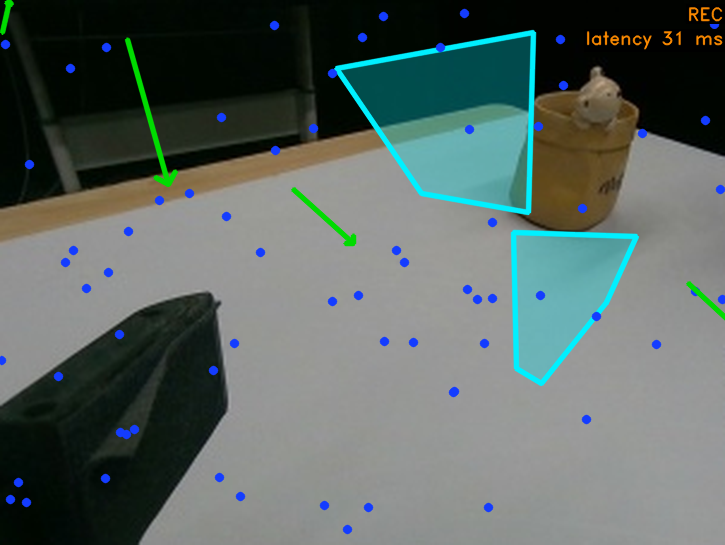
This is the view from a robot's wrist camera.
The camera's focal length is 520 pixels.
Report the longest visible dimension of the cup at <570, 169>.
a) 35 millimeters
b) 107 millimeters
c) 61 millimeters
b)
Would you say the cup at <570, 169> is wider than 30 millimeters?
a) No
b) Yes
b)
